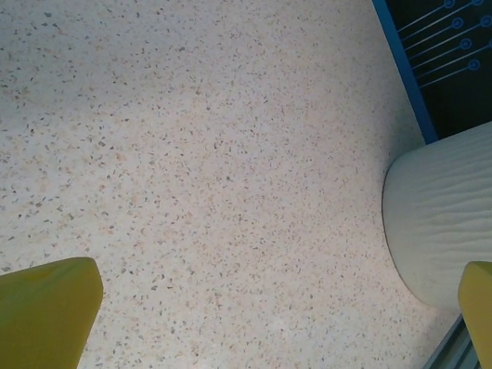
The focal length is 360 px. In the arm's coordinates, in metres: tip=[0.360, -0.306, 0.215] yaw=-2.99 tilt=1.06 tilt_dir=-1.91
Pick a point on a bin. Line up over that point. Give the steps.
Bin: at (487, 201)
Where the gripper would land: (82, 289)
Gap right in the picture ~ 0.326 m
Gap up in the picture ~ 0.089 m
Picture right, in the arm's axes = (cos(yaw), sin(yaw)) = (cos(-2.99), sin(-2.99)) = (-0.989, -0.151)
Picture up, in the arm's axes = (-sin(yaw), cos(yaw)) = (0.151, -0.989)
Move = gap right * picture right + gap up * picture up = 0.326 * (-0.989, -0.151) + 0.089 * (0.151, -0.989) = (-0.309, -0.137) m
Goal = tip + move = (0.360, -0.306) + (-0.309, -0.137) = (0.051, -0.443) m
Length of the move = sqrt((-0.309)**2 + (-0.137)**2) = 0.338 m
Lined up before moving (within 0.02 m)? 0.338 >= 0.02, so no
